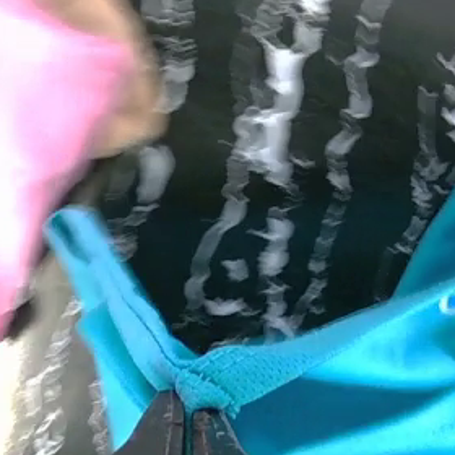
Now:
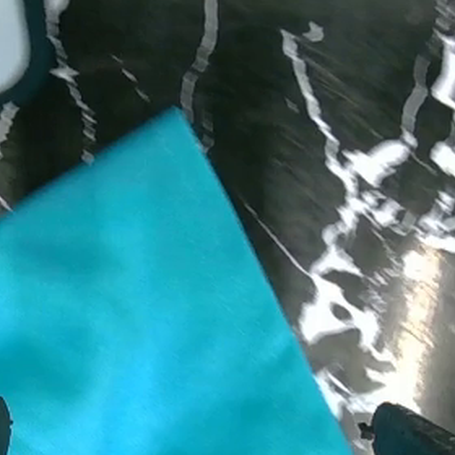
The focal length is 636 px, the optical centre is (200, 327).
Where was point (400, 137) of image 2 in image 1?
out of view
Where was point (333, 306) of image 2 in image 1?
out of view
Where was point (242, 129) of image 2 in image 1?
out of view
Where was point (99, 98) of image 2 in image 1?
out of view
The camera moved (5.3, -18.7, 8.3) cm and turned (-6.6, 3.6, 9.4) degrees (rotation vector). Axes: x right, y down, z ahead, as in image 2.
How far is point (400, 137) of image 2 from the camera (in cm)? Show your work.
Same point in image 1: out of view, so can't triangulate
Depth ~ 19.8 cm
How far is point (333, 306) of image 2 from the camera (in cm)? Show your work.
Same point in image 1: out of view, so can't triangulate
Depth ~ 21.3 cm
